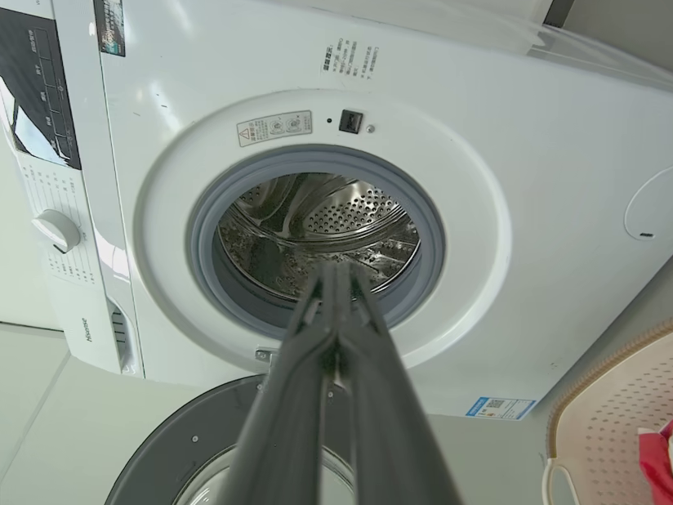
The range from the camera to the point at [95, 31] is 0.359 m.
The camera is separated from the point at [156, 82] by 0.386 m.
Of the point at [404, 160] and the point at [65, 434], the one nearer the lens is the point at [404, 160].
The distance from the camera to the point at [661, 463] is 0.431 m.
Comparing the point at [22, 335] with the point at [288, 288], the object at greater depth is the point at [22, 335].
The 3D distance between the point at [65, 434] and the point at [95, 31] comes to 1.195 m.
